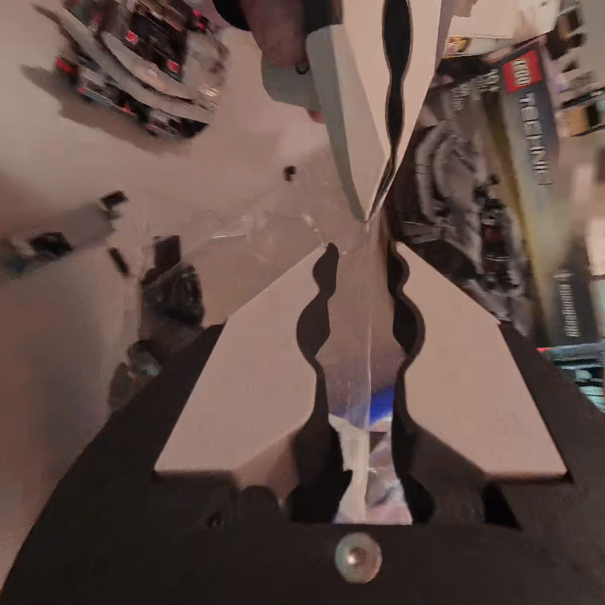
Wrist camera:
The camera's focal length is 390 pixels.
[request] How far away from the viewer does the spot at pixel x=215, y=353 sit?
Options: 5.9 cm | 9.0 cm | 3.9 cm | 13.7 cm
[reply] 9.0 cm
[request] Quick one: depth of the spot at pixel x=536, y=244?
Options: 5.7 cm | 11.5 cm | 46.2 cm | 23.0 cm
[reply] 46.2 cm
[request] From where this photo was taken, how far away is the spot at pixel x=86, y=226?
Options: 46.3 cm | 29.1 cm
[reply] 29.1 cm
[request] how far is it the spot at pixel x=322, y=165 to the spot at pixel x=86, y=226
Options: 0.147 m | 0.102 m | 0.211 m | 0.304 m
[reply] 0.304 m
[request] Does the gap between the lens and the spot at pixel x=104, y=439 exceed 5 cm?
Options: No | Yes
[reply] Yes
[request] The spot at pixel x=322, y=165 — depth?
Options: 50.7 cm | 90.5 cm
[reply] 50.7 cm
